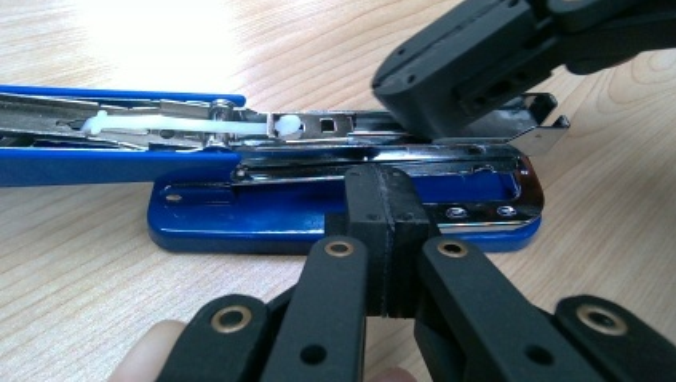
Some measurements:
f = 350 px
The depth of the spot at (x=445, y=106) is 9 cm.
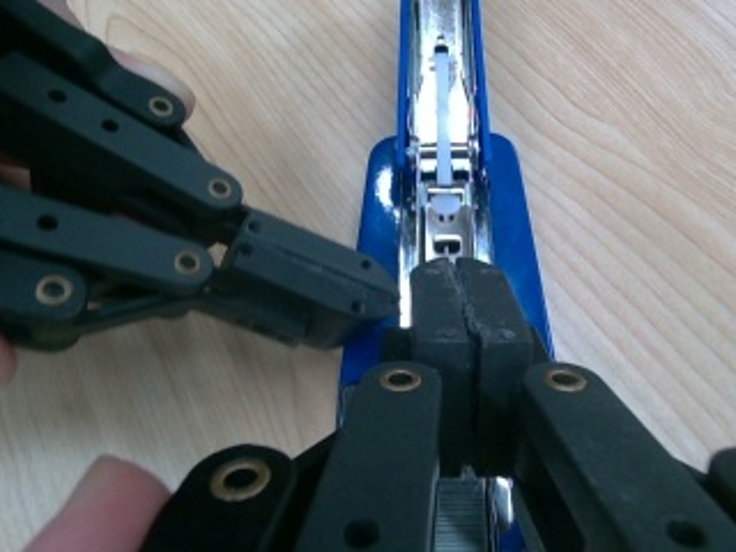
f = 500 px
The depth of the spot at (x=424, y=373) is 7 cm.
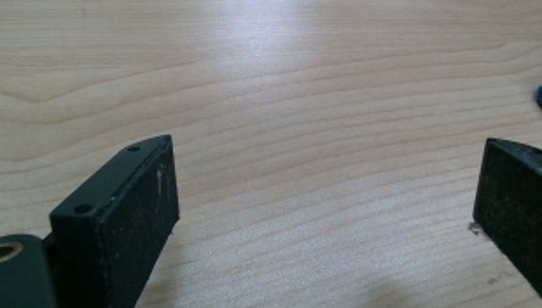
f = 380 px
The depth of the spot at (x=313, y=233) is 12 cm.
